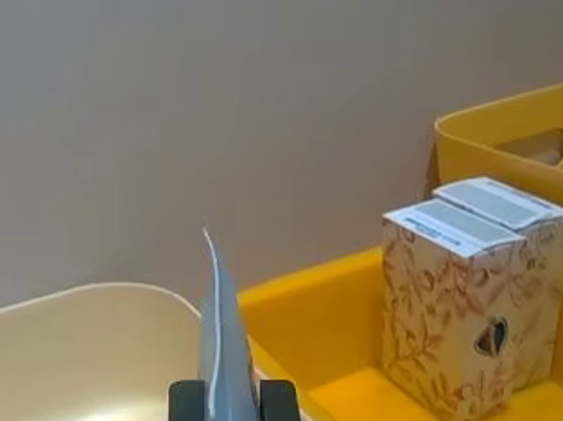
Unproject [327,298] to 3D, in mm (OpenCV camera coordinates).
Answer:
(24, 47, 379)

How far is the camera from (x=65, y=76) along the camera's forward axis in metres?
0.336

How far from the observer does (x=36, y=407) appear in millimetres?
363

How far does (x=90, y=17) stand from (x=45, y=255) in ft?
0.395

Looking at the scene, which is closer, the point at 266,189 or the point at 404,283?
the point at 404,283

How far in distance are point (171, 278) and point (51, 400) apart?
0.094 meters

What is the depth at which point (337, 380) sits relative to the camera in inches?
15.63

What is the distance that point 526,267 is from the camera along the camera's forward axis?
34.7 centimetres

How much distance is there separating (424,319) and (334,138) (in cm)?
12.8

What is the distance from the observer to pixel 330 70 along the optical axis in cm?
41.3

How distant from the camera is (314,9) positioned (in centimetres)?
39.6

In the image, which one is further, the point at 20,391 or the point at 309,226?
the point at 309,226

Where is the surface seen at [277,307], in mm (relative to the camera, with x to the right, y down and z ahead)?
(-3, 50, 365)

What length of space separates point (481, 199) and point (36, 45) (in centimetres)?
23.0

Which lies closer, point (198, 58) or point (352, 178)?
point (198, 58)

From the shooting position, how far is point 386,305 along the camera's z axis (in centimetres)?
38.2

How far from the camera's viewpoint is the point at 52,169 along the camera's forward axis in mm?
345
